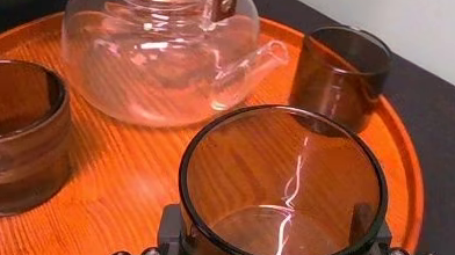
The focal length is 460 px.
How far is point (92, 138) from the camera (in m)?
0.303
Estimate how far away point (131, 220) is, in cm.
25.7
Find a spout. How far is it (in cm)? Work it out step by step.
Location: (233, 84)
Edge pixels: (236, 61), (257, 85)
Size in the image = √((257 − 236)² + (85 − 61)²) = 32 px
Actual size ≈ 2.2 cm
Distance from the camera = focal length × actual size / size in the image = 460 × 2.2 / 32 = 31.6 cm
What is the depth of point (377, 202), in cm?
16.3
